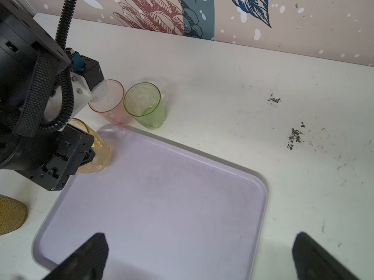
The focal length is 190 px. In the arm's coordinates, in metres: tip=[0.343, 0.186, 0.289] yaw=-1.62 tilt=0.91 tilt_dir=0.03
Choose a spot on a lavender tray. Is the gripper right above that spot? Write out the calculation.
Lavender tray: pixel (165, 215)
Where the gripper would land: (212, 232)
Gap right in the picture ≈ -0.087 m
Gap up in the picture ≈ 0.027 m
Picture right, in the arm's axes = (cos(yaw), sin(yaw)) = (cos(-1.62), sin(-1.62)) = (-0.049, -0.999)
Picture up, in the arm's axes = (-sin(yaw), cos(yaw)) = (0.999, -0.049)
Move = gap right × picture right + gap up × picture up = -0.087 × (-0.049, -0.999) + 0.027 × (0.999, -0.049) = (0.031, 0.086) m
Goal = tip + move = (0.343, 0.186) + (0.031, 0.086) = (0.374, 0.272) m
Length of the move = √(0.031² + 0.086²) = 0.091 m
Lined up (within 0.02 m)? 0.091 ≥ 0.02, so no
